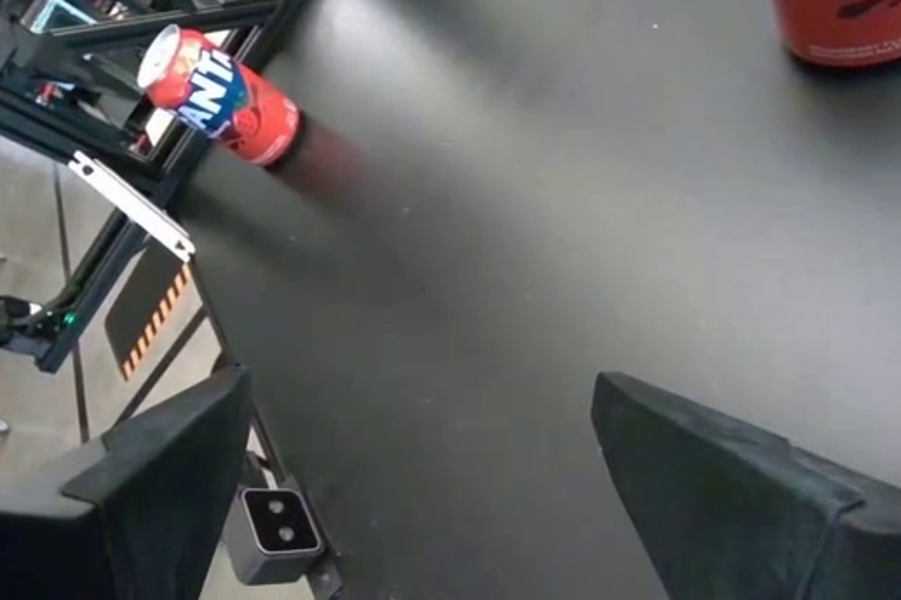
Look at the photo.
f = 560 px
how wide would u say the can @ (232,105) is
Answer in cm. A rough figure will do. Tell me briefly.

It measures about 6 cm.

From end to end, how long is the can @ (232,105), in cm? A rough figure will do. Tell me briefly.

I'd put the can @ (232,105) at 13 cm.

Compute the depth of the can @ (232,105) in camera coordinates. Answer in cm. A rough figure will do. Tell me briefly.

It's about 45 cm away.

